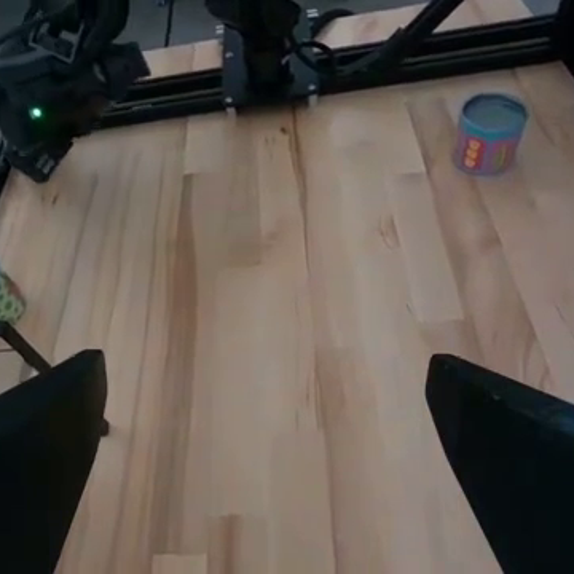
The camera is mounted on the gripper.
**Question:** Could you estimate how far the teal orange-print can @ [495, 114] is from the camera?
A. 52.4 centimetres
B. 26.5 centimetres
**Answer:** A.

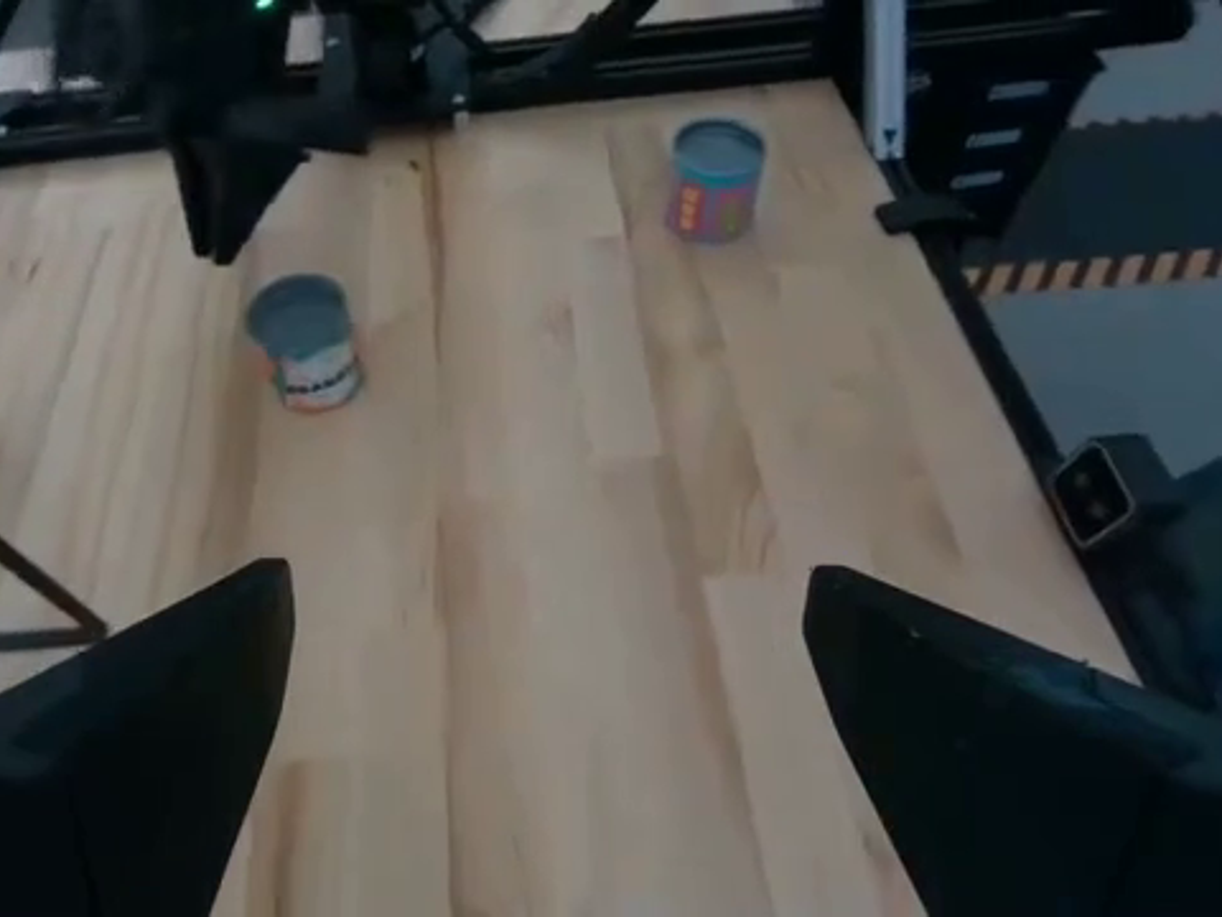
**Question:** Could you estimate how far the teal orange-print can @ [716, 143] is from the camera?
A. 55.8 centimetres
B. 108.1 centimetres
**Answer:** A.

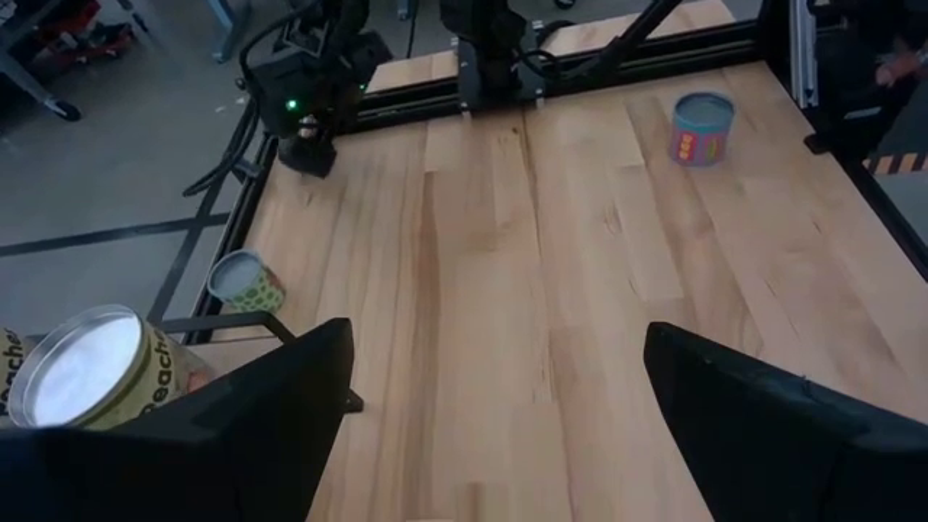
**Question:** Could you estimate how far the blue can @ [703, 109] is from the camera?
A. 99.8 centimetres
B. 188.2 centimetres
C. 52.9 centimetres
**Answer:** C.

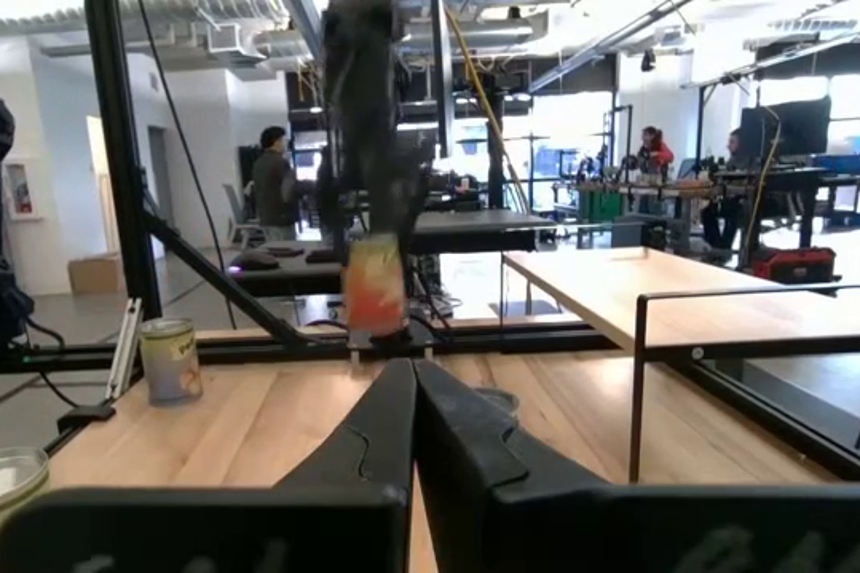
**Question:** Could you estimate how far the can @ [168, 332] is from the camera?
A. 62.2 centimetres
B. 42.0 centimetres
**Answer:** A.

